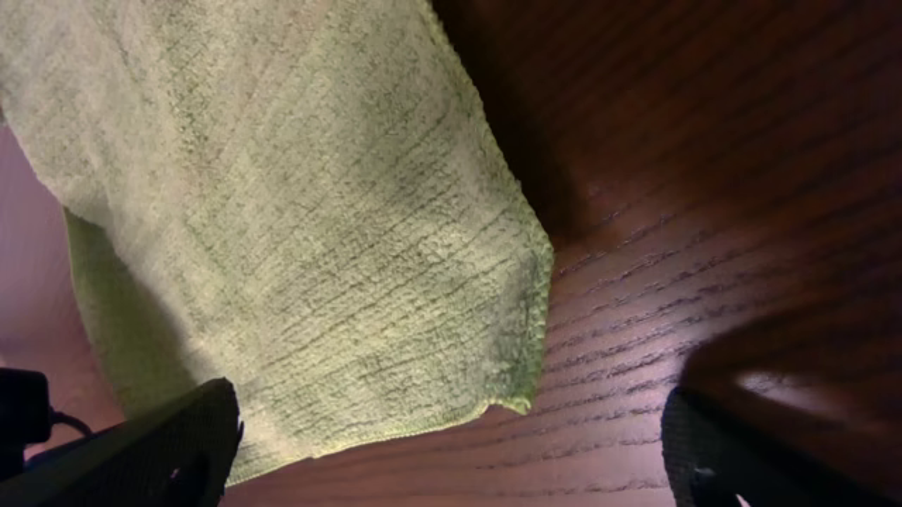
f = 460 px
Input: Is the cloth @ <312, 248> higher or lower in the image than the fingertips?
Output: higher
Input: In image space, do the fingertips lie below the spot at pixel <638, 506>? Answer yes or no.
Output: no
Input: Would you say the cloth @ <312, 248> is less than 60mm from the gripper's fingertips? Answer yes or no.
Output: no
